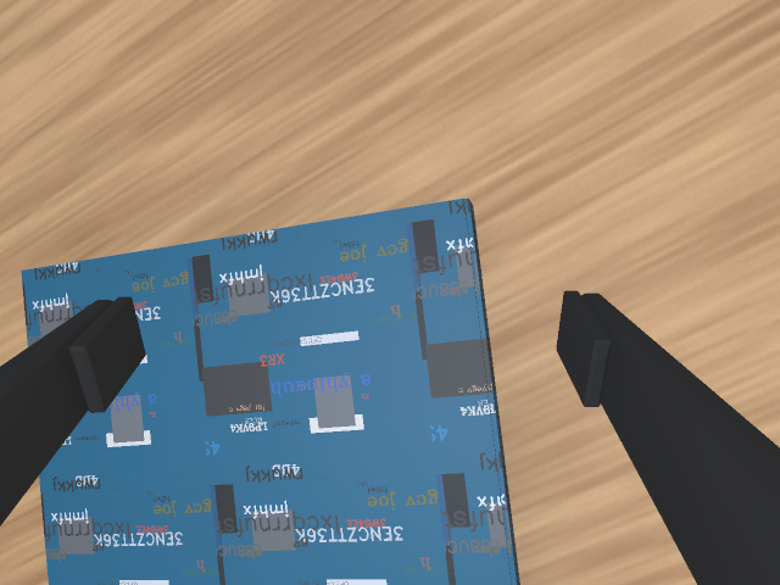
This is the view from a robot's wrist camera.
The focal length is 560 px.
The gap between the jaw tips and the point at [430, 212] is about 3.7 cm.
For alignment with the point at [488, 428], the direction of travel is right.
Getting the TCP in line with the point at [56, 484] takes 7.8 cm left and 6.0 cm down.
Pointing the TCP at the point at [488, 428] means moving it in the image down.
Moving straight along its axis, the tool tip reaches the level of the point at [488, 428] after 0.9 cm.
The camera is separated from the point at [56, 484] by 14.2 cm.
